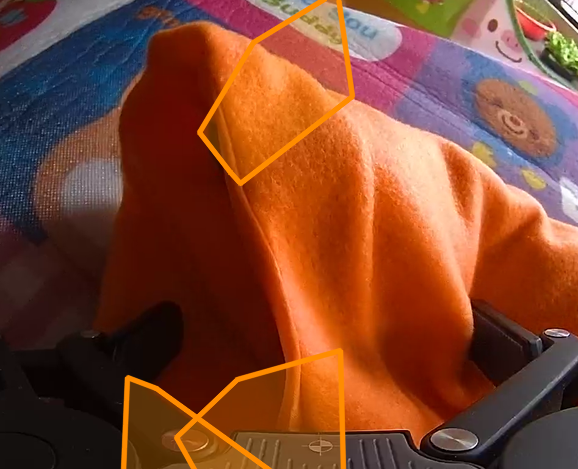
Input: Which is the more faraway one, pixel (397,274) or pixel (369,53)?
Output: Pixel (369,53)
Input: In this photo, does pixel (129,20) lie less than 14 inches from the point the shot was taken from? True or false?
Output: True
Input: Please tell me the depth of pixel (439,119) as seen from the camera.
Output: Approximately 11.5 inches
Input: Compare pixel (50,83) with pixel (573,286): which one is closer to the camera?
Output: Pixel (573,286)
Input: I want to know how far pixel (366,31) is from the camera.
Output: Approximately 12.7 inches
